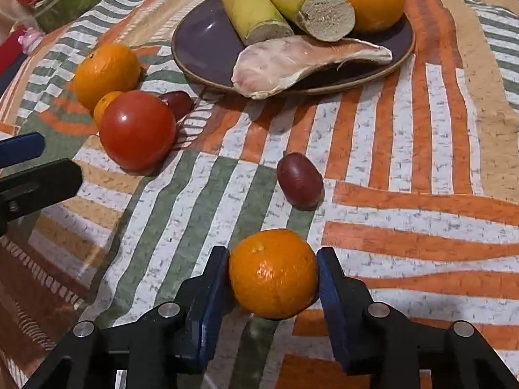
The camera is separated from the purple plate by 8.3 inches.
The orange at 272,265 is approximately 1.3 inches in width.
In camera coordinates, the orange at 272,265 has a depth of 4.0 inches.
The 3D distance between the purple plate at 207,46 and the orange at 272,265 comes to 7.3 inches.
